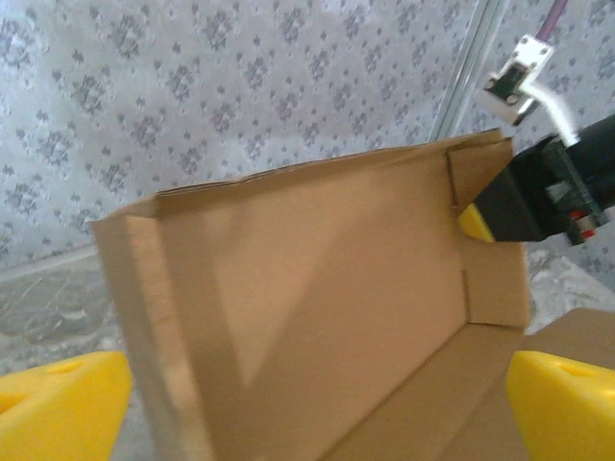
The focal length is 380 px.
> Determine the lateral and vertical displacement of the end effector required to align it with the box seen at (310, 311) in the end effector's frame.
0.3 centimeters to the left, 6.2 centimeters down
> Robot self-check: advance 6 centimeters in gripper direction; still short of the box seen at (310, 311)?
Yes
